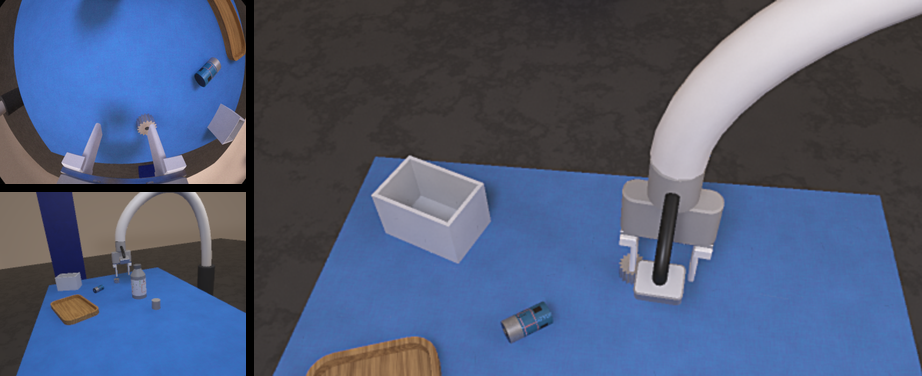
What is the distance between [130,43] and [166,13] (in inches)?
2.95

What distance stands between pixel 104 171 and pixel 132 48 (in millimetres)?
2174

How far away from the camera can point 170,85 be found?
125 mm

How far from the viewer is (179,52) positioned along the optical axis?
10.8 cm

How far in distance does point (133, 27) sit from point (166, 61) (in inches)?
2.47

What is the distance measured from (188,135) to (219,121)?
88 mm

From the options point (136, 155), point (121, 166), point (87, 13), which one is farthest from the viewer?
point (121, 166)

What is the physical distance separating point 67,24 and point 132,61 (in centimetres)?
11.4

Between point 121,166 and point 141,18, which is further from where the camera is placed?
point 121,166

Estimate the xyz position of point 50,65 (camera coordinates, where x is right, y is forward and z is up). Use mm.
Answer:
(-119, 116, 44)

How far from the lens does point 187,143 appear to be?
17.4cm

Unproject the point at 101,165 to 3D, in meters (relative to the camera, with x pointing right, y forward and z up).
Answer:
(-0.399, 1.299, -1.340)

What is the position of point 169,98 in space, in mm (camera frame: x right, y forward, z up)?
(72, 132, -10)

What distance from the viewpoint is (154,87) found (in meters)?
0.127

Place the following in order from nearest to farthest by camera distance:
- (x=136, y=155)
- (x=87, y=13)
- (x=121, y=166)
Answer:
(x=87, y=13), (x=136, y=155), (x=121, y=166)

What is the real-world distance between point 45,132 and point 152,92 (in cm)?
27.9

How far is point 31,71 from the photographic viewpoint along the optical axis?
11.8 centimetres

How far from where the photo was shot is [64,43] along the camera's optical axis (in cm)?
10.6

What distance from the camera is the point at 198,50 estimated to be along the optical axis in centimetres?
10.3

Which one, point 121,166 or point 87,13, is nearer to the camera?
point 87,13

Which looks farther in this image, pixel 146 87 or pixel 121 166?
pixel 121 166

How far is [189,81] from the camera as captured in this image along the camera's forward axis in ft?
0.399

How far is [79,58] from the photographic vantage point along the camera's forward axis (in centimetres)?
11.4
